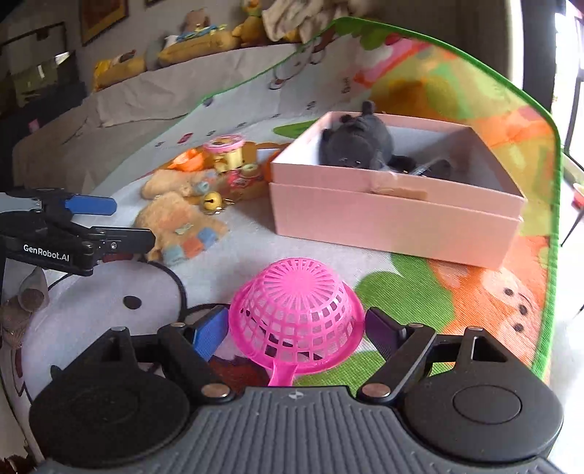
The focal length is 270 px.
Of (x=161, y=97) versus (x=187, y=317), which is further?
(x=161, y=97)

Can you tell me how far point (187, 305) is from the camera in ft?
0.595

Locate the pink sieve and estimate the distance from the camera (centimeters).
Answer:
(298,314), 11.2 centimeters

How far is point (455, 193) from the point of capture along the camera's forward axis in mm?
157

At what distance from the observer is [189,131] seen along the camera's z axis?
29.34 inches

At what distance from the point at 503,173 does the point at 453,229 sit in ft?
0.255

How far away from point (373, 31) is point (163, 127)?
957 mm

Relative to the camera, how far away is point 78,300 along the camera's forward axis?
0.181 metres

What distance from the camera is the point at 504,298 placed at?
161 millimetres

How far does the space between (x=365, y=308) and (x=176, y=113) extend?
4.520ft

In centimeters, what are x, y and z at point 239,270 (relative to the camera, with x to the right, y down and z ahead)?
(-4.3, 1.9, 20.6)

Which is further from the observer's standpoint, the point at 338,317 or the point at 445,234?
the point at 445,234

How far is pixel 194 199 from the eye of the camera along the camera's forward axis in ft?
0.979

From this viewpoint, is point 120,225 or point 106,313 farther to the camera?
point 120,225

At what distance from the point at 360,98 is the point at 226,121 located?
1.350 ft

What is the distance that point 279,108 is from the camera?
64.0 centimetres

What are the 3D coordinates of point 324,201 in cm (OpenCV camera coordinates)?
(2.1, -3.2, 19.8)

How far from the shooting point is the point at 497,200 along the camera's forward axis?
14.6cm

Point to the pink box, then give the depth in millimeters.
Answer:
[394,219], 186 millimeters
